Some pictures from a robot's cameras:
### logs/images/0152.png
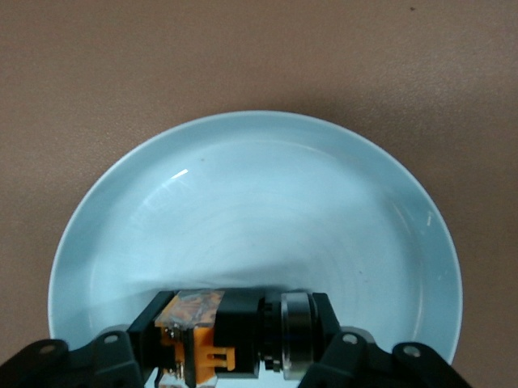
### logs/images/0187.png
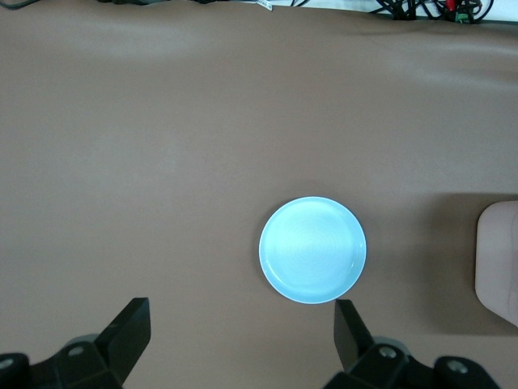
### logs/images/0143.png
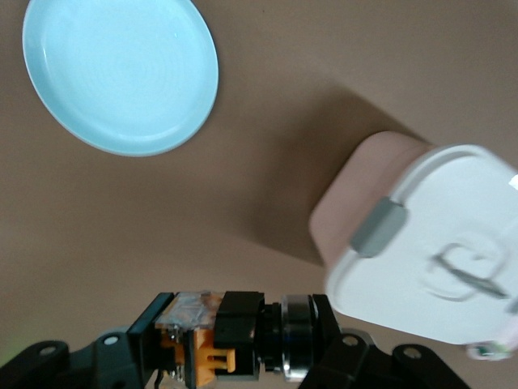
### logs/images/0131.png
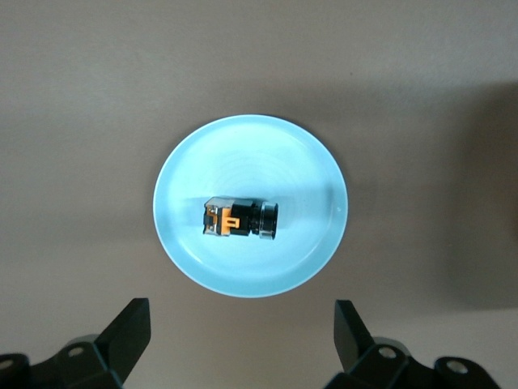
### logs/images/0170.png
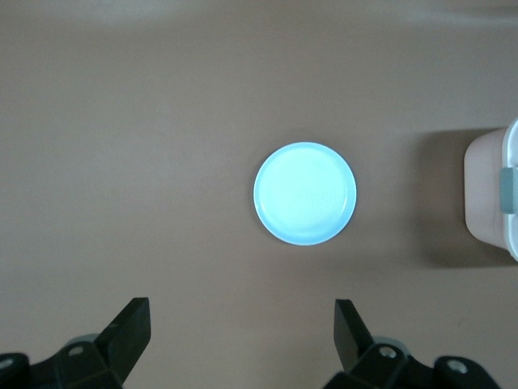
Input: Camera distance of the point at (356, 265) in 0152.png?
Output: 15.4 centimetres.
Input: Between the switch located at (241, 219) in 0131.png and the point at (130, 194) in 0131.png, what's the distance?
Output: 11.9 centimetres.
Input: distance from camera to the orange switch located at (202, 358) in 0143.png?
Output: 11.9 centimetres.
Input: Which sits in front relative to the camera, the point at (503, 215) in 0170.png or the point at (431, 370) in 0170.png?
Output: The point at (431, 370) in 0170.png.
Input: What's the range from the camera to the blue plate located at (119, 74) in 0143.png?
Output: 33.3 centimetres.
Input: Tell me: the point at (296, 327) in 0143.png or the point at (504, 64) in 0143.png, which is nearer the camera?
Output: The point at (296, 327) in 0143.png.
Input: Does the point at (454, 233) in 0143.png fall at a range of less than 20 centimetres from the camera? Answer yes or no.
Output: No.
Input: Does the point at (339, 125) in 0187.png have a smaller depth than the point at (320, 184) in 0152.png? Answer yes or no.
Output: No.
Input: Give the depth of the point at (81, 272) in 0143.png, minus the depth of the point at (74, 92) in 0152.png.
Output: 30.2 centimetres.
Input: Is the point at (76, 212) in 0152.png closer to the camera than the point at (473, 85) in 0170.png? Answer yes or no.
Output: Yes.
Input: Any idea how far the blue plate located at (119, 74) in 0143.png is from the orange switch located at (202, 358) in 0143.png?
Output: 31.5 centimetres.
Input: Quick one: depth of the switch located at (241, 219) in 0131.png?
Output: 28.1 centimetres.
